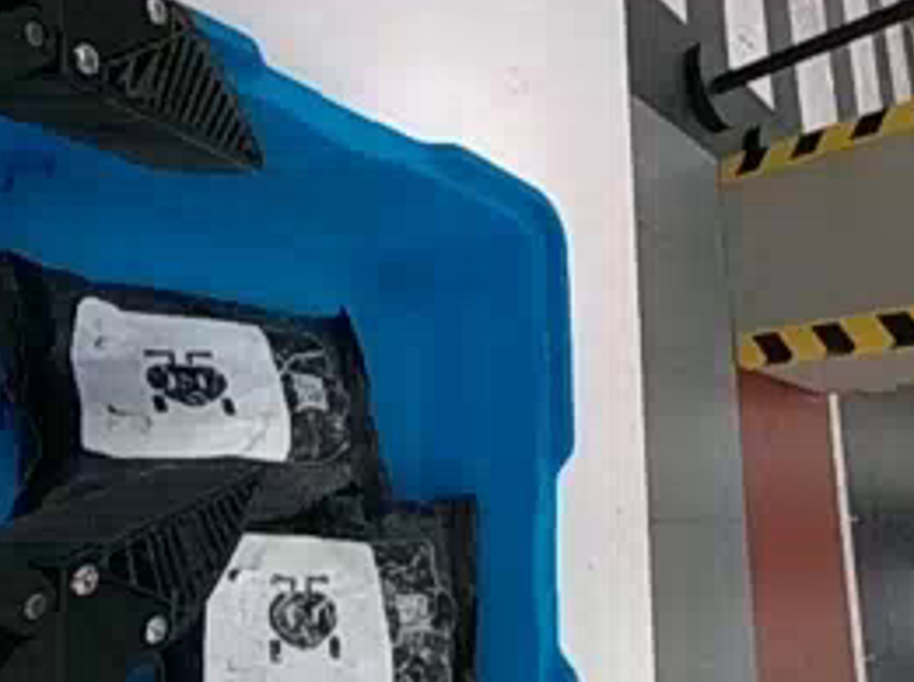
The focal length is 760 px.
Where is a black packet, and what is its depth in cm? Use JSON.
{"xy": [155, 375], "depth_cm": 23.3}
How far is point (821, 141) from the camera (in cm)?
237.6
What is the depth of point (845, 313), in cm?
220.2
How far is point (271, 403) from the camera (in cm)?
25.5
